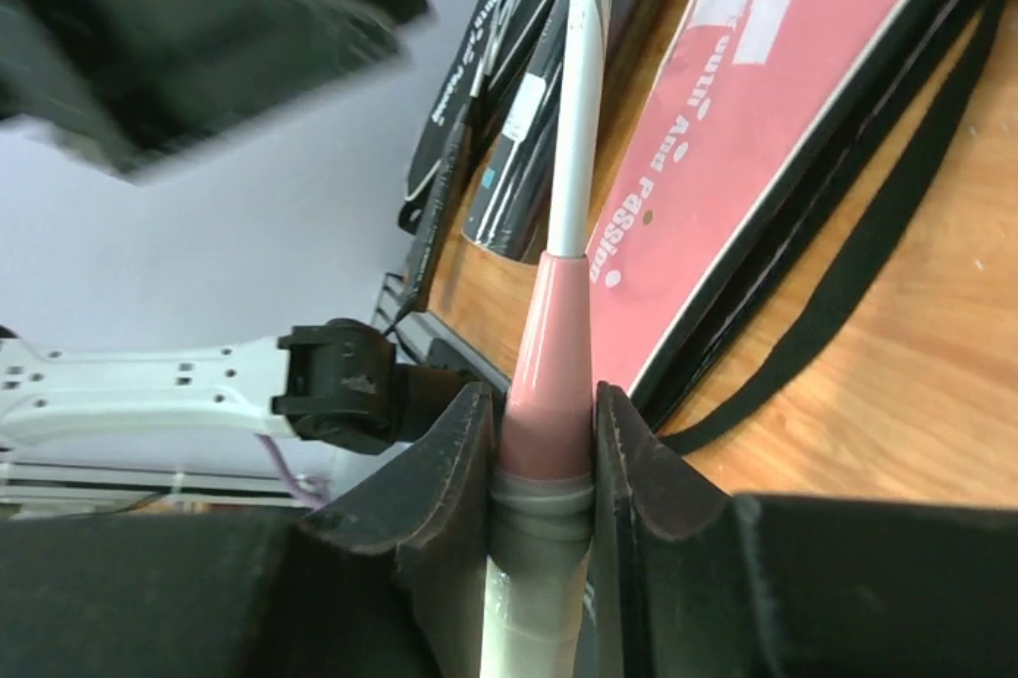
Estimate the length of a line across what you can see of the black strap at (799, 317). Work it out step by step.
Physical size: about 19.3 cm
Edge pixels: (703, 446), (977, 82)
Apparent size = sqrt((977 - 703)^2 + (446 - 82)^2) = 456 px
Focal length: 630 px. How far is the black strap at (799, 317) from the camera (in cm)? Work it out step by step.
Distance from the camera = focal length * physical size / apparent size = 630 * 19.3 / 456 = 26.7 cm
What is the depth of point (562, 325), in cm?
11.4
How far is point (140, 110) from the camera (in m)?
0.171
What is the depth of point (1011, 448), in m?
0.210
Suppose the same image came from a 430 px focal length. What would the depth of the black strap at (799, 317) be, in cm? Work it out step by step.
Distance from the camera = focal length * physical size / apparent size = 430 * 19.3 / 456 = 18.2 cm
